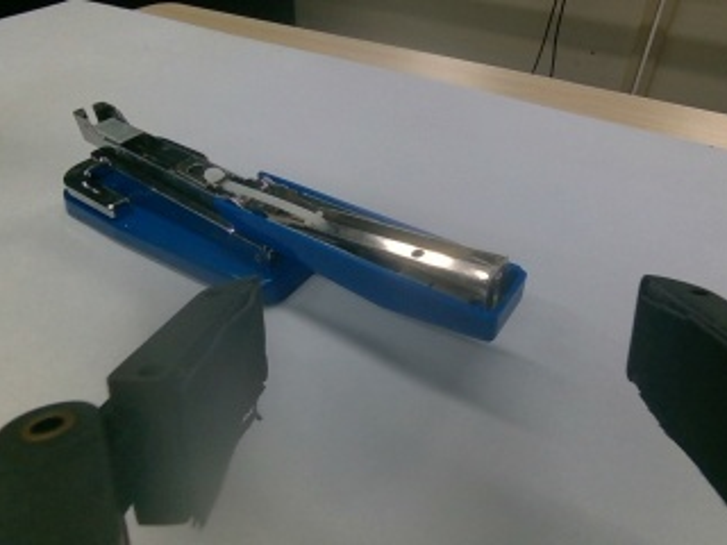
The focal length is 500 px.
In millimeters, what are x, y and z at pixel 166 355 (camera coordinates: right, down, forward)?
(-27, 12, 72)

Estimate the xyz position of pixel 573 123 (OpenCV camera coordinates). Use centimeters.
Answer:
(12.5, -8.9, 28.4)

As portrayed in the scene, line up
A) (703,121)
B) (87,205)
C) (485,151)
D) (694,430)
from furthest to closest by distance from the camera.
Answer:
(703,121)
(485,151)
(87,205)
(694,430)

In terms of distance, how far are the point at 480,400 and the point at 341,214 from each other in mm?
77

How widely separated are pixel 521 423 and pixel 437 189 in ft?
0.424

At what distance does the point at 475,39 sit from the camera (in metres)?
1.320

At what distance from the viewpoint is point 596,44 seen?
3.973ft

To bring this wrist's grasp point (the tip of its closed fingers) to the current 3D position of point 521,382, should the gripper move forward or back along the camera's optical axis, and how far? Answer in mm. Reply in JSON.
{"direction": "forward", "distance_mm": 46}

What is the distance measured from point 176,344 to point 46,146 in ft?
0.916

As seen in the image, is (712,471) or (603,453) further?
(603,453)

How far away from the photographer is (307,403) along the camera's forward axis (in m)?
0.158

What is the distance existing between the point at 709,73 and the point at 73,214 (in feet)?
4.576

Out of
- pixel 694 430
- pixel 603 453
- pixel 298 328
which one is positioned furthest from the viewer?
pixel 298 328

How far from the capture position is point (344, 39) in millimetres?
474

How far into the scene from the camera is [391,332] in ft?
0.578

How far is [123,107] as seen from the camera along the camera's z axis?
0.328m

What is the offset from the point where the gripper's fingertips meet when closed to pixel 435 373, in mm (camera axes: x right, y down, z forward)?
(6, 27, 51)

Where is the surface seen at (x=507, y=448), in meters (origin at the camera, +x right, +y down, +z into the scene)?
(0.042, 0.052, 0.141)

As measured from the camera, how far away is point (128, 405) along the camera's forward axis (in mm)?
66

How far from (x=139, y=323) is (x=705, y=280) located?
0.714ft

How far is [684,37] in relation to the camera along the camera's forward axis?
43.70 inches

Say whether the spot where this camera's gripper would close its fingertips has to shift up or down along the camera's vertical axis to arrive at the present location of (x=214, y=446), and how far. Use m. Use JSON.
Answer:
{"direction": "down", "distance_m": 0.019}

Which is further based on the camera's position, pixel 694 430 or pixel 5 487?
pixel 694 430

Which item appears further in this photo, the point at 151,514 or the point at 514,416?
the point at 514,416

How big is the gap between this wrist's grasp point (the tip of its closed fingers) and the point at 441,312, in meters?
0.034

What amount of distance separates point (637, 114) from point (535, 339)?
254mm

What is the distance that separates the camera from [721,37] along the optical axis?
107.4 cm
